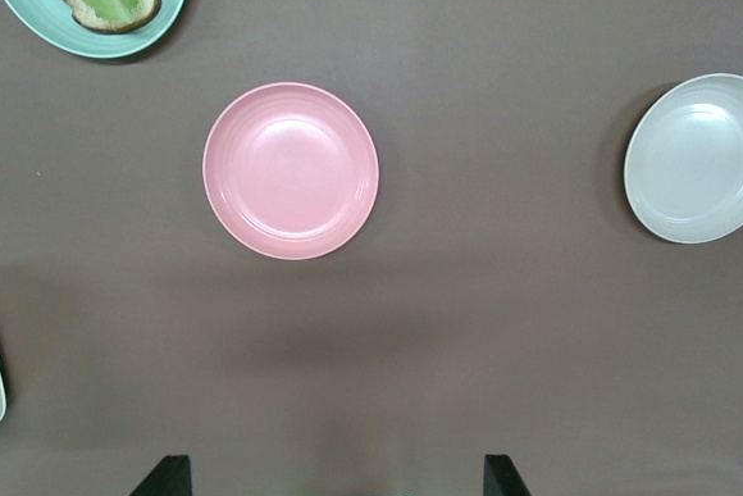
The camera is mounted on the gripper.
To pick up the pink plate at (291, 158), how wide is it across in millimeters? Just the number.
197
Checking: how far is the pink plate at (291, 158) from the pale plate at (701, 158) in millimeters? Just the number.
492
